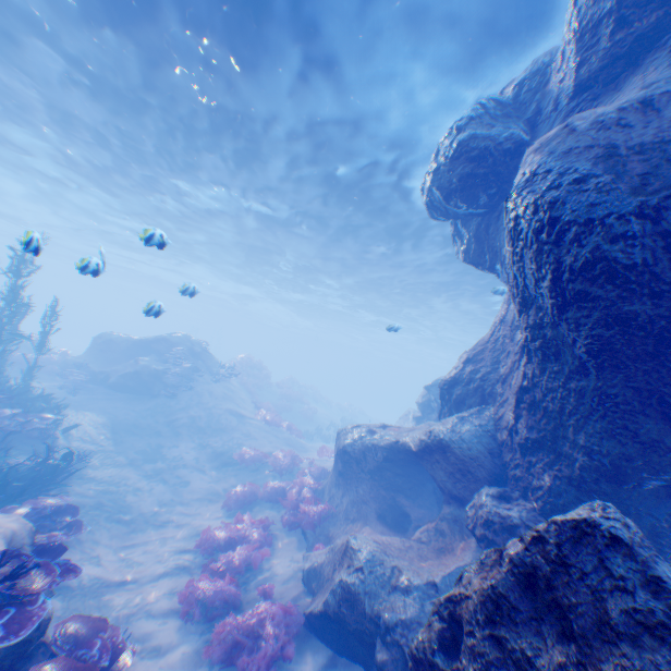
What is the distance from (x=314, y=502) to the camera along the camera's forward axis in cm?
1156

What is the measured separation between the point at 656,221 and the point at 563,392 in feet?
8.36

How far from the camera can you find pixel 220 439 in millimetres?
17334

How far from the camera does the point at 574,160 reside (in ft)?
15.1

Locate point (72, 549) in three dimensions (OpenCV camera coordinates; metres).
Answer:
(-6.62, 5.38, 8.96)

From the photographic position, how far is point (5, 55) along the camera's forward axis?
1264 cm

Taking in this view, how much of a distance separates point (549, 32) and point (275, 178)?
464 inches

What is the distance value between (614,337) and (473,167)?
4811 mm

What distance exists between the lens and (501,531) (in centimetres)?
596

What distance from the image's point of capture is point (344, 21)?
852 centimetres

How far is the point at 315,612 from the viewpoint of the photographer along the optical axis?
6.89 metres

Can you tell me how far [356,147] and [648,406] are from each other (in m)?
12.2

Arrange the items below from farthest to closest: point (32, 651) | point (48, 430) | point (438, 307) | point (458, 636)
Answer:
point (438, 307)
point (48, 430)
point (32, 651)
point (458, 636)

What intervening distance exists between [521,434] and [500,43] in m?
8.96

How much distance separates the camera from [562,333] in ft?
15.9

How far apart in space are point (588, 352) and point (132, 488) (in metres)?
14.1

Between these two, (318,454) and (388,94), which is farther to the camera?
(318,454)

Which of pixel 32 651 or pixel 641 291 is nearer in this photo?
pixel 641 291

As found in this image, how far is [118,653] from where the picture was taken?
5649 mm

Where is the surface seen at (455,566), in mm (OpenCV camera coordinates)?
(2115, 4056, 6159)

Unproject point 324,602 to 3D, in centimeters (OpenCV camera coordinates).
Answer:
(-21, 495, 655)

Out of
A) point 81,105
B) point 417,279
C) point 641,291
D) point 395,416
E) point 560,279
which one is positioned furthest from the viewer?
point 395,416

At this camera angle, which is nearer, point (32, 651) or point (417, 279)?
point (32, 651)
